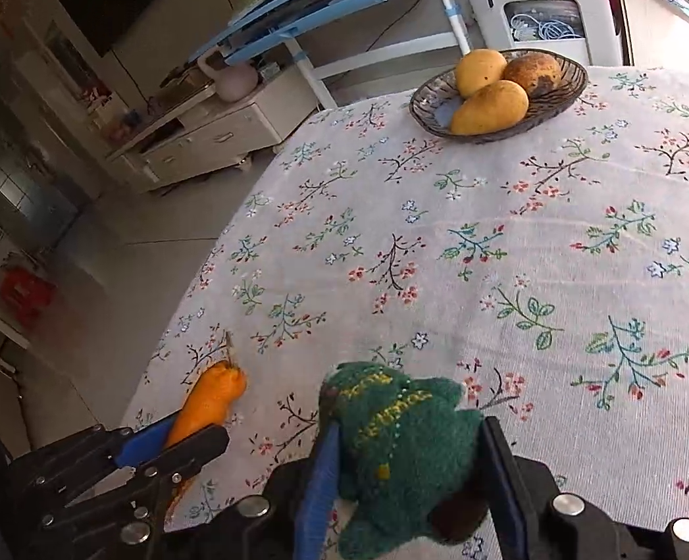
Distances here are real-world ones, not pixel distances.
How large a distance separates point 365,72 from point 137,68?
1.53m

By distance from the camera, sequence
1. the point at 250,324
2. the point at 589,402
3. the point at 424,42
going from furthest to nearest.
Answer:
1. the point at 424,42
2. the point at 250,324
3. the point at 589,402

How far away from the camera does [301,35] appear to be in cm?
134.8

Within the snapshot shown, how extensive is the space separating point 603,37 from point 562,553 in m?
1.09

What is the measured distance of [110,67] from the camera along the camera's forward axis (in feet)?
6.73

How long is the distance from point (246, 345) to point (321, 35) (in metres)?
1.44

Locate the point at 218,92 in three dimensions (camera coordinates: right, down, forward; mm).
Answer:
(-500, -717, 1378)

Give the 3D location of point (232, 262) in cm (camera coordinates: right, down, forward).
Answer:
(-9.6, -1.6, 33.9)

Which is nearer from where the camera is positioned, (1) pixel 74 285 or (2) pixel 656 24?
(2) pixel 656 24

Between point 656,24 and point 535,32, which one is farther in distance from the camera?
point 535,32

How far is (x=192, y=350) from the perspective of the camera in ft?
0.96

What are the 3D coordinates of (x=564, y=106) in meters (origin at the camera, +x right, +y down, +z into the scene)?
(0.152, -0.133, 0.244)

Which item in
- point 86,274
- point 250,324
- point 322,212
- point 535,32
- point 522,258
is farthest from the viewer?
point 86,274

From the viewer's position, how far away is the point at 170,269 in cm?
152.4

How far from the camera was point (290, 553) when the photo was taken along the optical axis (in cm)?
6.2

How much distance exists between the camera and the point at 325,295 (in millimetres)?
253

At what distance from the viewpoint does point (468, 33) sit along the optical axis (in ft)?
3.13

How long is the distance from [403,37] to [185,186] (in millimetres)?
1407

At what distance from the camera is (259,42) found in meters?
0.97

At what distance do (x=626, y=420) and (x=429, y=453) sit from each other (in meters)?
0.09

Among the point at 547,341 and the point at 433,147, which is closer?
the point at 547,341

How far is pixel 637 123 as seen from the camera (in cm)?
21.3

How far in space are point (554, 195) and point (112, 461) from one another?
295 mm
